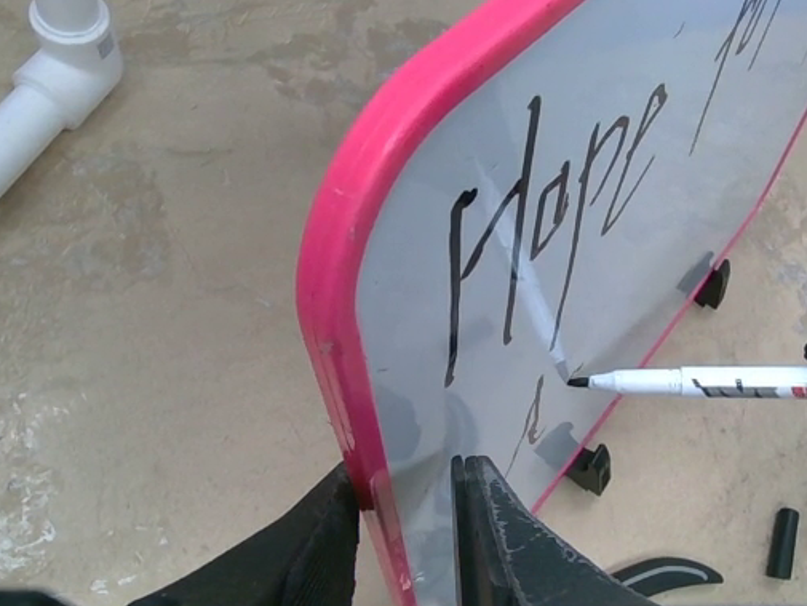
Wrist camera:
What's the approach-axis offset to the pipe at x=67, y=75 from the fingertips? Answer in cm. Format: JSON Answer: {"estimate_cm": 23.3}
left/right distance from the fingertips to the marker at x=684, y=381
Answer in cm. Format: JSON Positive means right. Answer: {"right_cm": 8.2}
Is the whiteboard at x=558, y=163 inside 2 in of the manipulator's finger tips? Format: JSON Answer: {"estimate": false}
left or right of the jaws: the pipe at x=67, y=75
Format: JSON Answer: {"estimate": "left"}
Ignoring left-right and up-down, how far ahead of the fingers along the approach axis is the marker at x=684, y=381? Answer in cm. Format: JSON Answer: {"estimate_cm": 5.9}
